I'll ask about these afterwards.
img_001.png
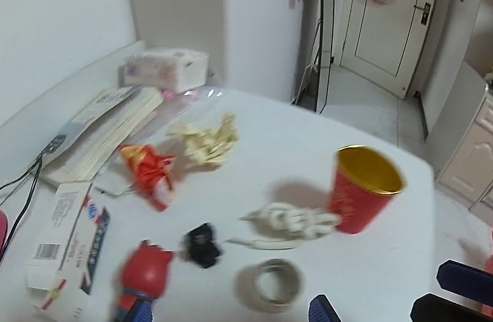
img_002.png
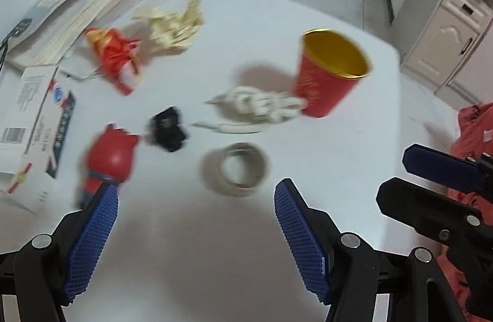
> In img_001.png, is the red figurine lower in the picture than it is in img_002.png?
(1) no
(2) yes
2
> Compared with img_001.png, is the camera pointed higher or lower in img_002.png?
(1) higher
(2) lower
2
